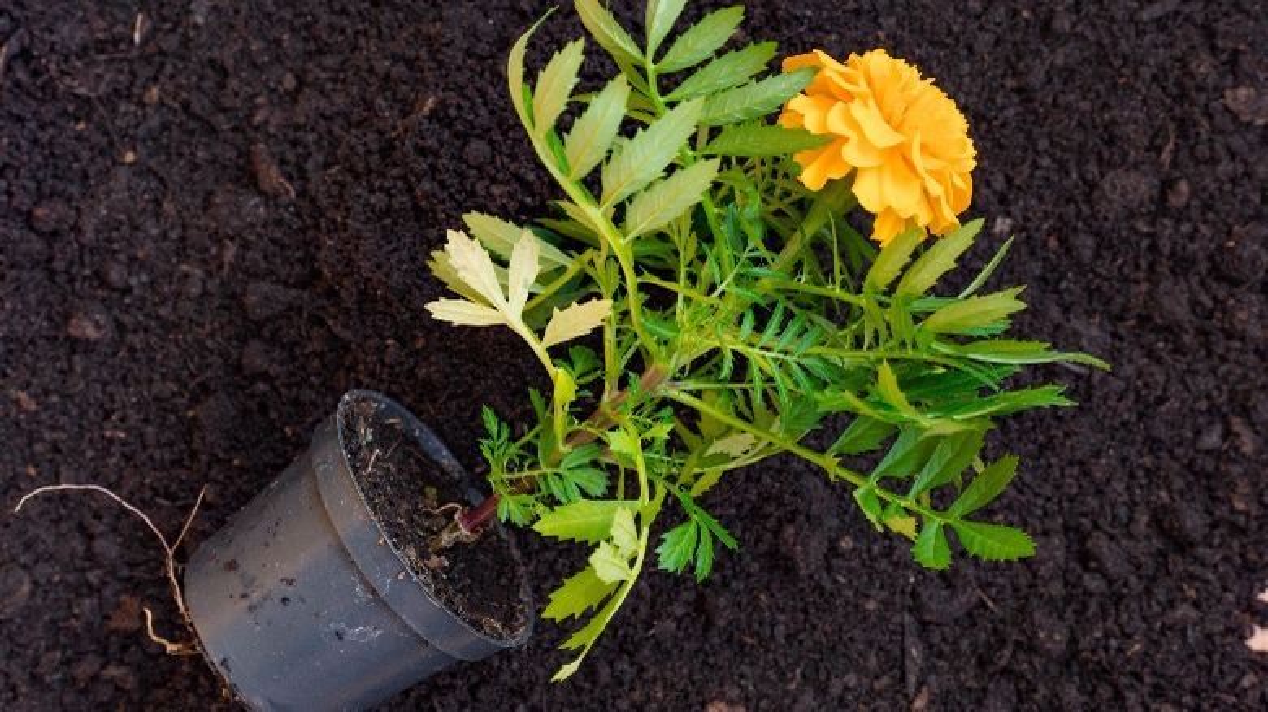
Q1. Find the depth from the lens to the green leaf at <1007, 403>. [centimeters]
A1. Approximately 58.7 cm

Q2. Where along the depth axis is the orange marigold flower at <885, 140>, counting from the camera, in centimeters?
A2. Approximately 60.4 cm

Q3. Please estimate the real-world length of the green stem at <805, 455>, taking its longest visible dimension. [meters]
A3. Approximately 0.099 m

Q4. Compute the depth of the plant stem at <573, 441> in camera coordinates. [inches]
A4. Approximately 26.9 in

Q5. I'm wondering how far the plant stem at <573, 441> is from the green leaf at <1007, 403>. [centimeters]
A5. Approximately 16.6 cm

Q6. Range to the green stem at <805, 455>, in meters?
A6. Approximately 0.628 m

